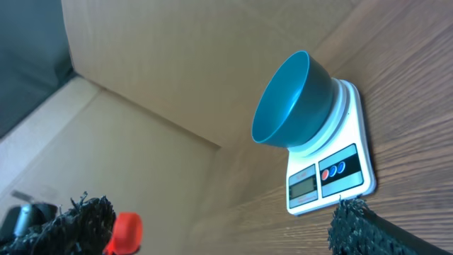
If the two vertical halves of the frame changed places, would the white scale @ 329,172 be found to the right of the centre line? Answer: No
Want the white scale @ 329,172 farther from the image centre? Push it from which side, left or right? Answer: Left
